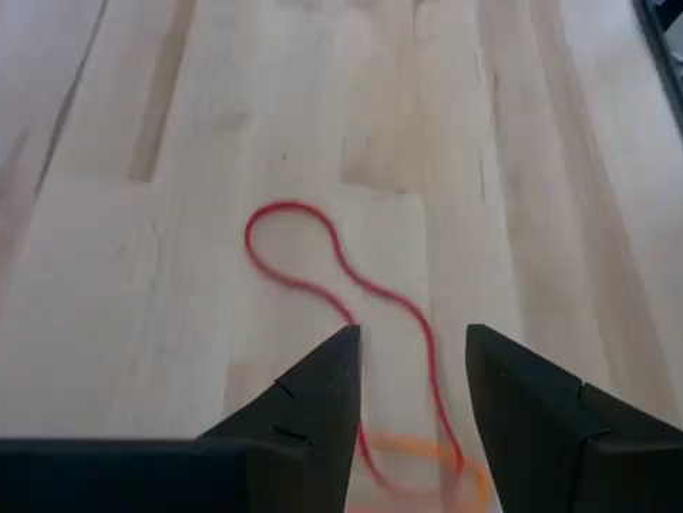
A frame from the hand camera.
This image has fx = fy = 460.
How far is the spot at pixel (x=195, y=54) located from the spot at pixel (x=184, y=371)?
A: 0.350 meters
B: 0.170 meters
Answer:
B
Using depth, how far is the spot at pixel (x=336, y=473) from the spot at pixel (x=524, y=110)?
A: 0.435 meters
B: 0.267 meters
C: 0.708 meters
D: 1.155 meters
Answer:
B
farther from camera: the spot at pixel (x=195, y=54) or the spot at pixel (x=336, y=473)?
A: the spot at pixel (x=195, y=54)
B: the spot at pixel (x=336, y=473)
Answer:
A
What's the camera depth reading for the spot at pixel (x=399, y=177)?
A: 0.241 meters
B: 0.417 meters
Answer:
A
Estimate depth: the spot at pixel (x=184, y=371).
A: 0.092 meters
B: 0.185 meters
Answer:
B
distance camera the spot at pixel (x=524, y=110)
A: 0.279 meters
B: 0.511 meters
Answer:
A
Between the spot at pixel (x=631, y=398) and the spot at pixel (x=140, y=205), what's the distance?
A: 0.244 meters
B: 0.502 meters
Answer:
A
